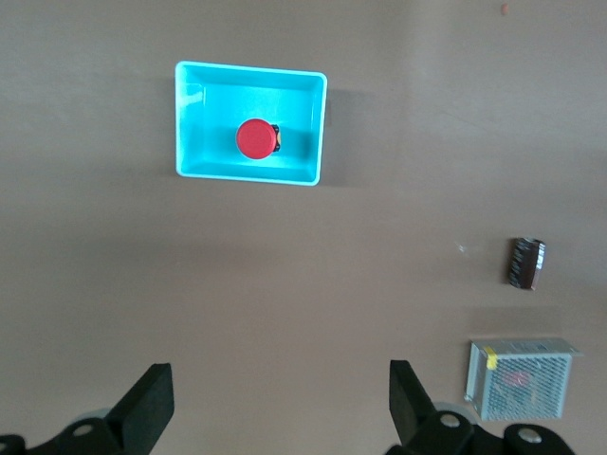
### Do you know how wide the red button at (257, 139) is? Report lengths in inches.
1.6 in

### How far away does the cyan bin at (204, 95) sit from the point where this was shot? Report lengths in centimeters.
41.5 cm

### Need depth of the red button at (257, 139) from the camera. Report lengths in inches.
13.9 in

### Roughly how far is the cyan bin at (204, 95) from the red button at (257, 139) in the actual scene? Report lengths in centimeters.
11.3 cm

